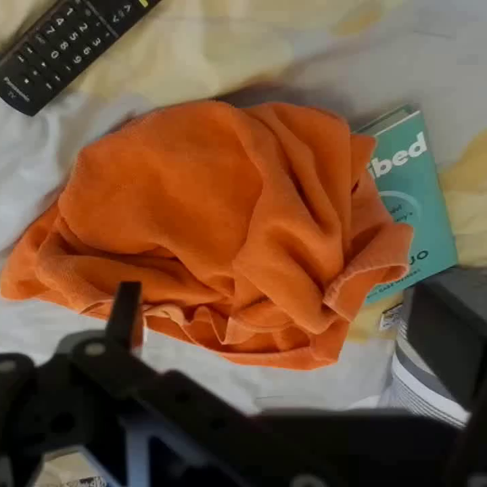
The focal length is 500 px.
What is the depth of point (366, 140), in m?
0.445
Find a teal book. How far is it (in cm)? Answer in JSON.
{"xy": [409, 197], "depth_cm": 54.1}
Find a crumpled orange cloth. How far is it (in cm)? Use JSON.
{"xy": [189, 189], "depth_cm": 42.2}
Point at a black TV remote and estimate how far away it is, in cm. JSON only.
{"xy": [67, 54], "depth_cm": 39.4}
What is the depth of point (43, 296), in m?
0.536
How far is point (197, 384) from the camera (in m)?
0.094
